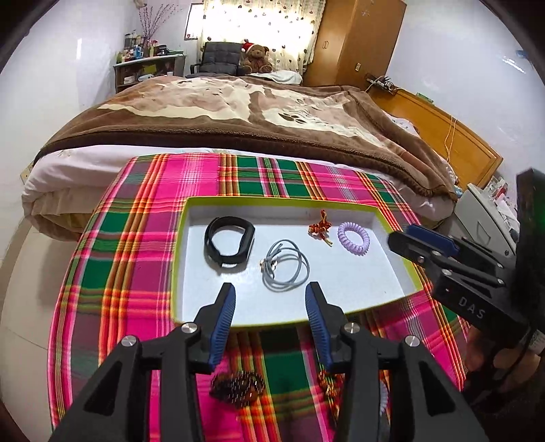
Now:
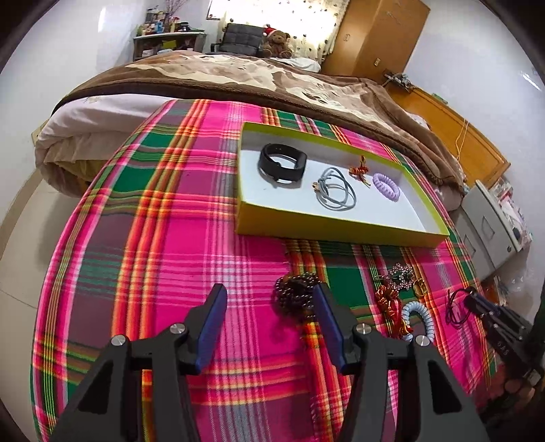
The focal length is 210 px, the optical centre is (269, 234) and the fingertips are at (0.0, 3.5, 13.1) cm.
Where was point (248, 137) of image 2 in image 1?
[196, 213]
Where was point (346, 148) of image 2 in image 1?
[305, 203]
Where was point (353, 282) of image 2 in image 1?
[293, 368]
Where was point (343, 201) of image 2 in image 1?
[292, 279]
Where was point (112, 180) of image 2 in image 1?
[79, 276]
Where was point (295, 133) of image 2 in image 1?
[243, 200]
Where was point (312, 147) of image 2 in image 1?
[265, 211]
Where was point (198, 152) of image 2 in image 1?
[149, 236]
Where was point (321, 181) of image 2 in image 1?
[266, 262]
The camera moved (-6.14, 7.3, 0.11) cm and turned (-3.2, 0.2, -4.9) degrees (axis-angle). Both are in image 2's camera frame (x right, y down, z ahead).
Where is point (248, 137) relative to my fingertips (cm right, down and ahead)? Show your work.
Same point in image 1: (196, 213)
Lens distortion: too large to triangulate
Depth by eye ≈ 24.1 cm
Right of the camera ≈ -2.5 cm
Down from the camera ≈ -12.0 cm
Offset = (right, down, depth) - fingertips = (-2.5, -12.0, 24.1) - (0.0, 3.5, 13.1) = (-2.5, -15.5, 11.0) cm
Between the fingers? no
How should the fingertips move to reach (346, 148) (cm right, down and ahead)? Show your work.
Same point in image 1: (305, 203)
Lens distortion: too large to triangulate
Depth by eye ≈ 26.9 cm
Right of the camera ≈ 11.1 cm
Down from the camera ≈ -12.4 cm
Offset = (right, down, depth) - fingertips = (11.1, -12.4, 26.9) - (0.0, 3.5, 13.1) = (11.1, -15.9, 13.8) cm
Between the fingers? no
